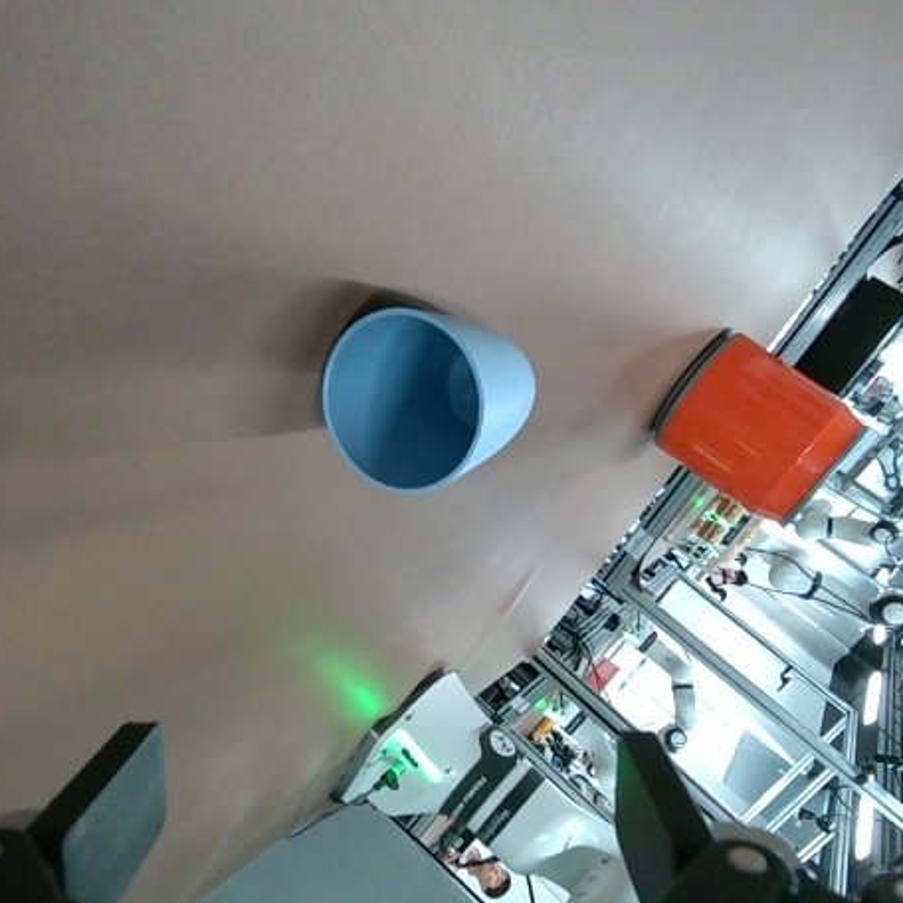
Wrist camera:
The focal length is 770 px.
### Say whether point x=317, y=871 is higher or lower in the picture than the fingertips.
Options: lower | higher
lower

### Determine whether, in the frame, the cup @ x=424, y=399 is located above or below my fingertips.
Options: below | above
above

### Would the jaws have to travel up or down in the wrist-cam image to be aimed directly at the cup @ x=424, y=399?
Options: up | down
up

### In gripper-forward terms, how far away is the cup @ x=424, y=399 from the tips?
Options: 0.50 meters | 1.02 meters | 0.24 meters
0.24 meters

